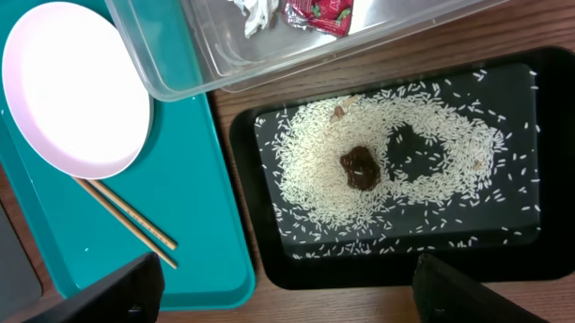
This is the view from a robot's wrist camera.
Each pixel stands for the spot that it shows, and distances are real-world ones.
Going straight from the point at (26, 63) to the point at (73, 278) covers 29.3 cm.
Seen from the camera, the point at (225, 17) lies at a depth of 28.2 cm.
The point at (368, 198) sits 30.2 cm from the camera.
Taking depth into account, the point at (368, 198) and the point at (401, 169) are 4.3 cm apart.
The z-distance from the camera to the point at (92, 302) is 6.3 cm.
